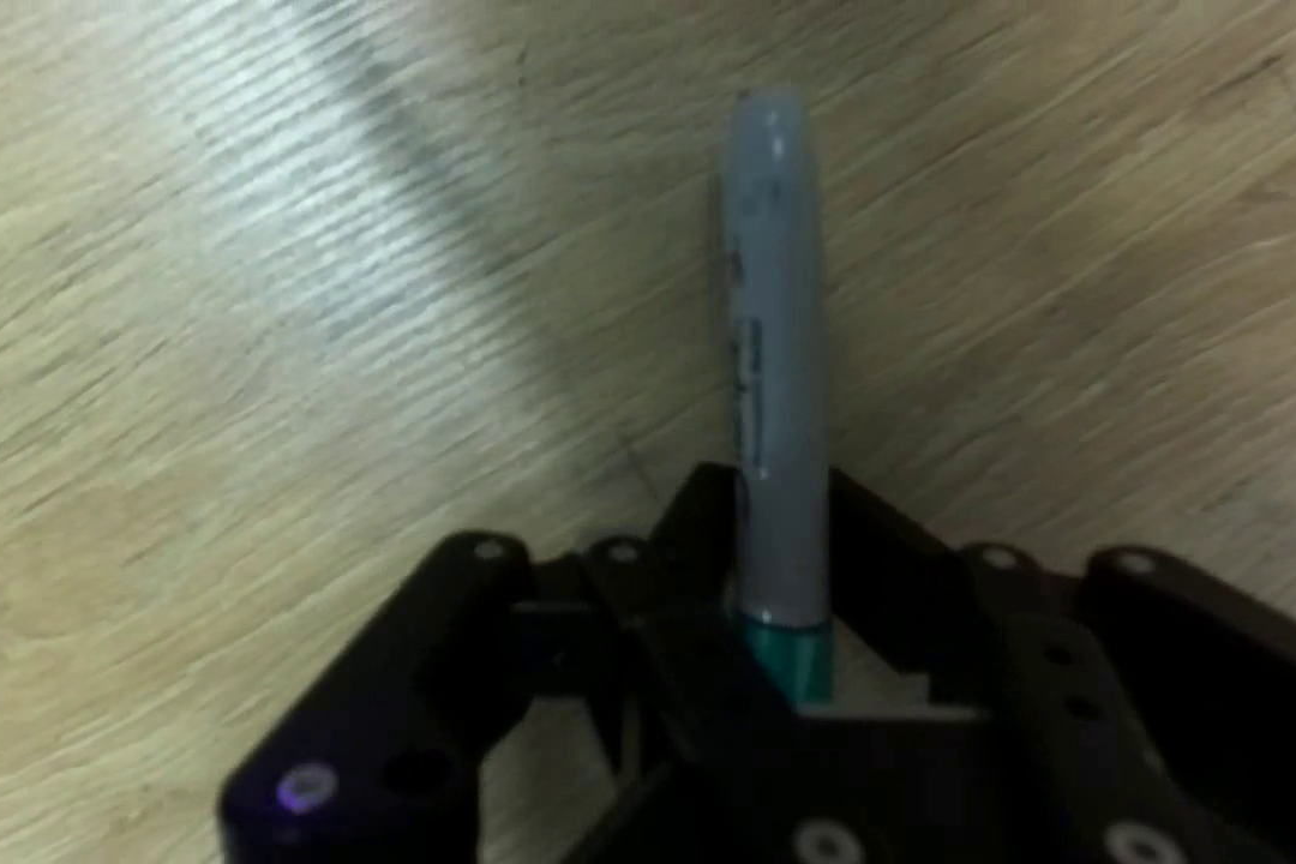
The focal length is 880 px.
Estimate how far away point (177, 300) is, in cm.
16.5
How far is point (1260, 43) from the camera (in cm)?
17.8
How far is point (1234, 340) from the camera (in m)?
0.177
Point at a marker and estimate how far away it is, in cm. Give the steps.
Pixel: (775, 337)
Edges: (737, 400), (825, 396)
Apparent span = √((825 − 737)² + (400 − 396)²) = 88 px
Actual span ≈ 1.5 cm
Depth = focal length × actual span ÷ apparent span = 880 × 1.5 ÷ 88 = 15.0 cm
